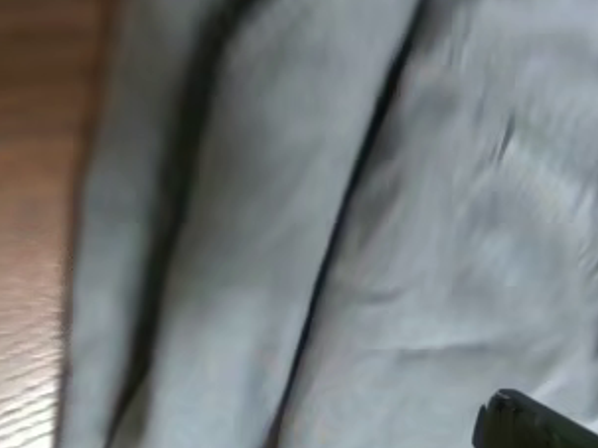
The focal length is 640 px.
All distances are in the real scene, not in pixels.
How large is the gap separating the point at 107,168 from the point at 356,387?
0.11m

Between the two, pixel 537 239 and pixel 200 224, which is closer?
pixel 200 224

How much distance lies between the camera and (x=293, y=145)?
0.681 ft

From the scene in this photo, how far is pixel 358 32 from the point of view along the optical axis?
0.22m

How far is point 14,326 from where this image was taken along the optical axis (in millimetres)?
168

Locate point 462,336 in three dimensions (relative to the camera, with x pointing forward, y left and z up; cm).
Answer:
(24.3, -5.7, -4.0)

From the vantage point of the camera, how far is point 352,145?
0.22 m

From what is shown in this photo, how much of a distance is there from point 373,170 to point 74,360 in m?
0.12

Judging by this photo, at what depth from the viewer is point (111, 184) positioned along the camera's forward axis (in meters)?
0.18

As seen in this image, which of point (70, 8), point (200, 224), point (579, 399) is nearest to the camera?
point (70, 8)

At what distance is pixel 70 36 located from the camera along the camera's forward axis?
172mm

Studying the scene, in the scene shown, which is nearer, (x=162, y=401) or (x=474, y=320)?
(x=162, y=401)

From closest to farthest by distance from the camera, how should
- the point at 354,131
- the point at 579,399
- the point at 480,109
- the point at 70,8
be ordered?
the point at 70,8 < the point at 354,131 < the point at 480,109 < the point at 579,399

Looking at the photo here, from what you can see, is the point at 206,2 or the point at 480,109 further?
the point at 480,109

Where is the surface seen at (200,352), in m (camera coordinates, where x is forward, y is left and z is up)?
(0.194, 0.031, -0.039)

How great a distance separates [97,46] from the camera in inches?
6.93

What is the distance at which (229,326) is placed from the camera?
199 mm

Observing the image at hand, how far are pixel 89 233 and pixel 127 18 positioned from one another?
0.209 feet

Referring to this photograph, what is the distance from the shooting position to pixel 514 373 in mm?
255

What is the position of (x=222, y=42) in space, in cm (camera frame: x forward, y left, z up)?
(19.5, 2.4, 5.6)

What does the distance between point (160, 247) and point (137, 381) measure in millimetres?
40
